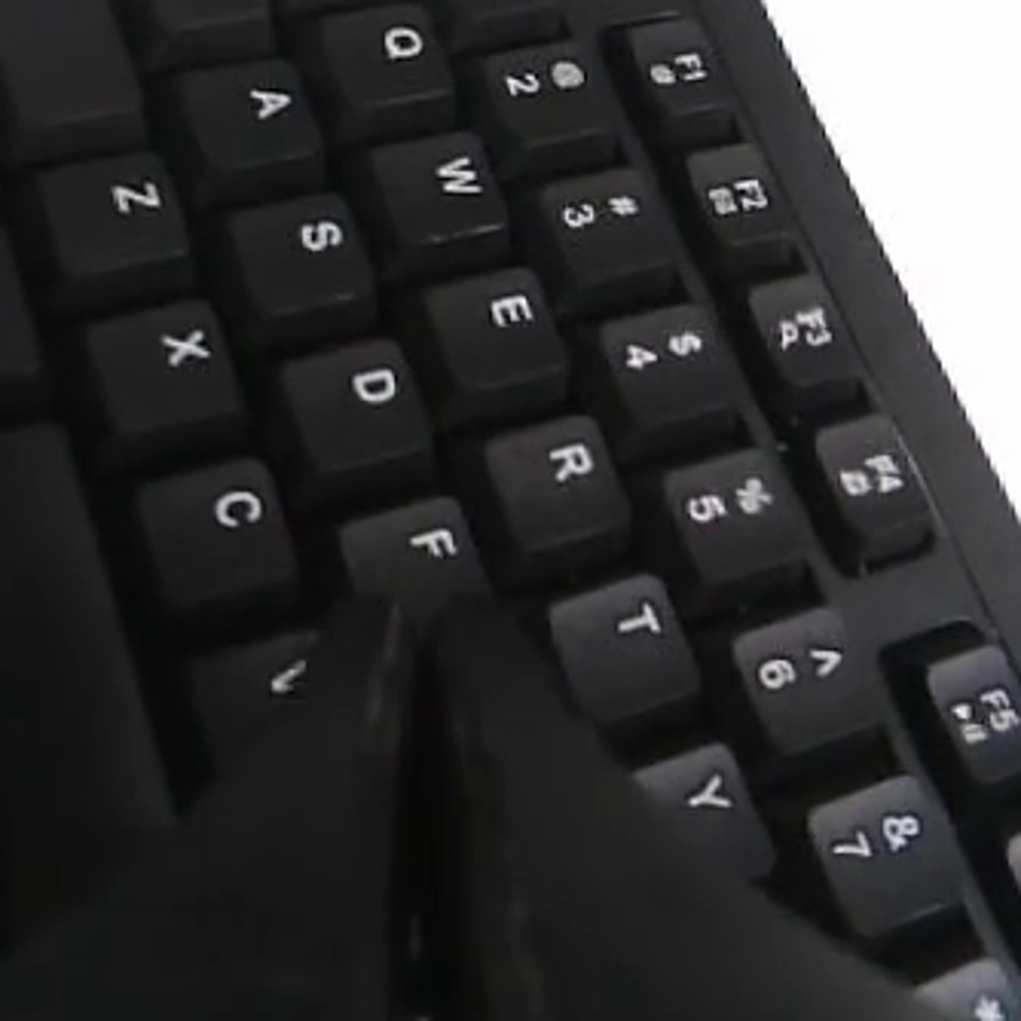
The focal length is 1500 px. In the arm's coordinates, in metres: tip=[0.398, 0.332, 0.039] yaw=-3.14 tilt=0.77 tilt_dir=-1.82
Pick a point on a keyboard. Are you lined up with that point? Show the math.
Keyboard: at (191, 227)
Spot straight below the gripper: (333, 818)
Gap right in the picture ≈ -0.018 m
Gap up in the picture ≈ 0.065 m
Picture right, in the arm's axes = (cos(yaw), sin(yaw)) = (cos(-3.14), sin(-3.14)) = (-1.000, -0.002)
Picture up, in the arm's axes = (-sin(yaw), cos(yaw)) = (0.002, -1.000)
Move = gap right × picture right + gap up × picture up = -0.018 × (-1.000, -0.002) + 0.065 × (0.002, -1.000) = (0.018, -0.065) m
New position = tip + move = (0.398, 0.332) + (0.018, -0.065) = (0.416, 0.267) m
Distance to move = √(0.018² + (-0.065)²) = 0.067 m
Lined up (within 0.02 m)? 0.067 ≥ 0.02, so no
